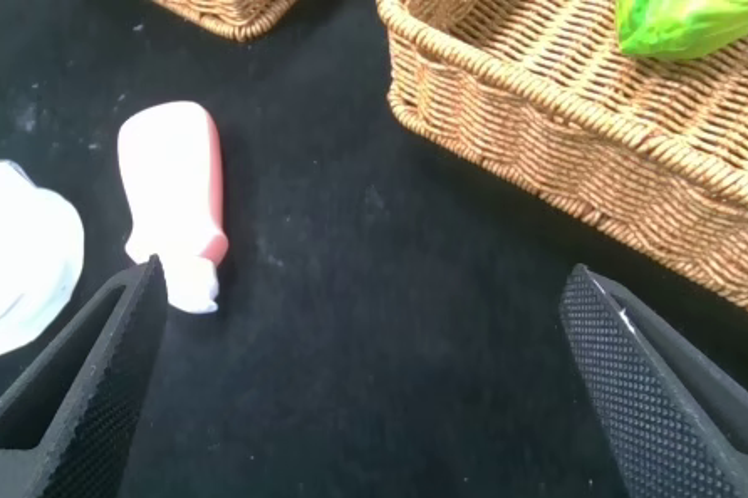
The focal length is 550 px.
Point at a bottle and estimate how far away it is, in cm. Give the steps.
Location: (175, 191)
Endpoints: (131, 212), (221, 204)
Size in pixels = √((221 − 131)² + (212 − 204)²) = 90 px
Actual size ≈ 4.8 cm
Depth = focal length × actual size / size in pixels = 550 × 4.8 / 90 = 29.3 cm
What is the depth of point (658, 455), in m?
0.084
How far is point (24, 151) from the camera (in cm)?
34.2
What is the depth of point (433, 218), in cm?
27.3
